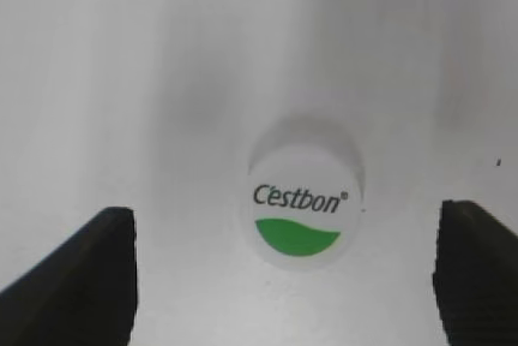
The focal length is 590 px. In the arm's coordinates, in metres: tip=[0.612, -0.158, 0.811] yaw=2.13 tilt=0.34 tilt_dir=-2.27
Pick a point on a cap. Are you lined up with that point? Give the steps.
Cap: pixel (305, 207)
Where the gripper would land: (292, 230)
Error right in the picture ≈ 0.002 m
Error up in the picture ≈ 0.006 m
Picture right, in the arm's axes = (cos(yaw), sin(yaw)) = (cos(2.13), sin(2.13)) = (-0.531, 0.848)
Picture up, in the arm's axes = (-sin(yaw), cos(yaw)) = (-0.848, -0.531)
Move = error right * picture right + error up * picture up = 0.002 * (-0.531, 0.848) + 0.006 * (-0.848, -0.531) = (-0.006, -0.001) m
Goal = tip + move = (0.612, -0.158) + (-0.006, -0.001) = (0.606, -0.159) m
Length of the move = sqrt((-0.006)^2 + (-0.001)^2) = 0.006 m
Lined up (within 0.02 m)? 0.006 < 0.02, so yes
